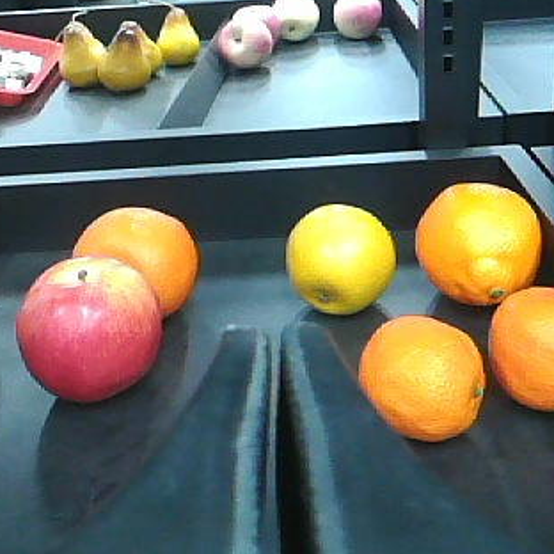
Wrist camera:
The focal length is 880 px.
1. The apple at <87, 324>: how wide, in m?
0.093 m.
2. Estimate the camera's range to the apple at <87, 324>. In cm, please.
55.7 cm.
